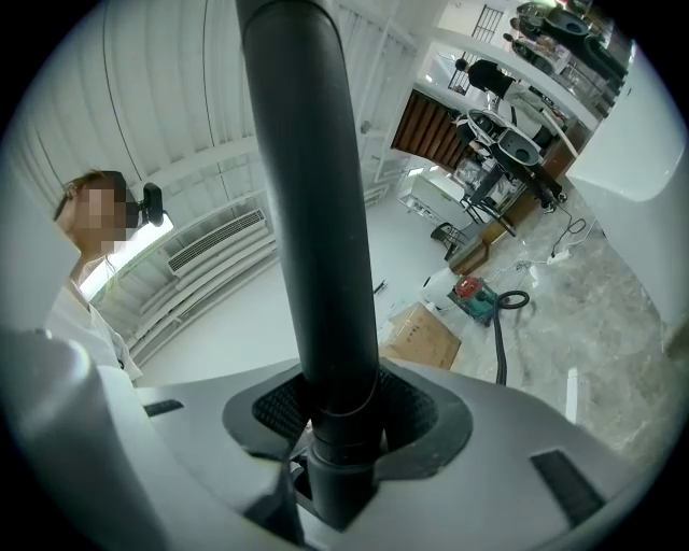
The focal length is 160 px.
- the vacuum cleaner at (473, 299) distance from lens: 1.30 m
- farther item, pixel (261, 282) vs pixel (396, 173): pixel (396, 173)
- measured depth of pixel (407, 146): 2.92 m
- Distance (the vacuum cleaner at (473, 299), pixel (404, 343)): 0.77 m
